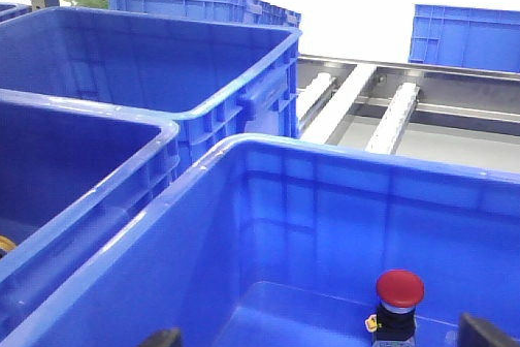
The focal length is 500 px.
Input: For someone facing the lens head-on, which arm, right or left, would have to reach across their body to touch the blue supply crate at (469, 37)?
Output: right
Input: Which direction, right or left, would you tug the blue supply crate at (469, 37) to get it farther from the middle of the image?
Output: right
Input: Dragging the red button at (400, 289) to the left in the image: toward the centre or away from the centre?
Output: toward the centre
